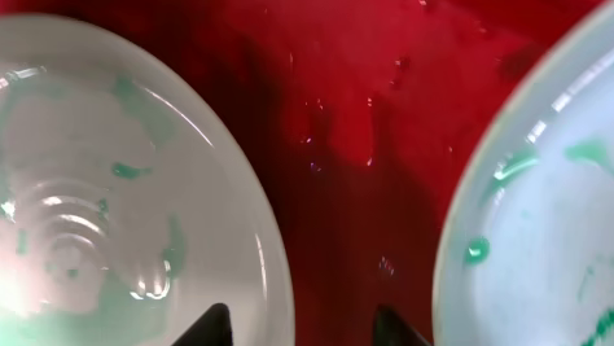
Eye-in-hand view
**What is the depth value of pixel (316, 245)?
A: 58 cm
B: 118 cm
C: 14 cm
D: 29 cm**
C

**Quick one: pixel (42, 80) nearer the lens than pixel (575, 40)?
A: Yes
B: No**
B

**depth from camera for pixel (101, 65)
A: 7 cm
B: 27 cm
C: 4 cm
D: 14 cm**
D

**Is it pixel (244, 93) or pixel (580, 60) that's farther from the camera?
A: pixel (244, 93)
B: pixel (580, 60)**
A

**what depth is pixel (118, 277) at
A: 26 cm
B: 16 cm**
B

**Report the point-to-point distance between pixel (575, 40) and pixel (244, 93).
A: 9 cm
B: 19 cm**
A

